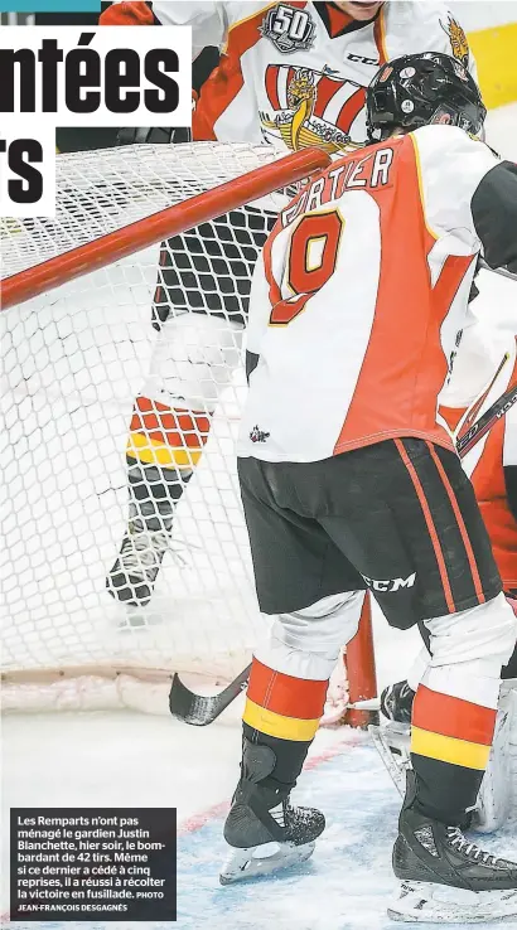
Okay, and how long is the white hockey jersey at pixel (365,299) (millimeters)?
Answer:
Probably 732 millimeters.
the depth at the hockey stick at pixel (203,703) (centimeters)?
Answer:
495.4 centimeters from the camera.
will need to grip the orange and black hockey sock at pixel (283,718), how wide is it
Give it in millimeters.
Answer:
Roughly 171 millimeters.
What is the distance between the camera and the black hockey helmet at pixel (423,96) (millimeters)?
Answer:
Depth: 4187 millimeters.
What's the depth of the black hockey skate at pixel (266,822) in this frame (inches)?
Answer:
The camera is 166.7 inches from the black hockey skate at pixel (266,822).
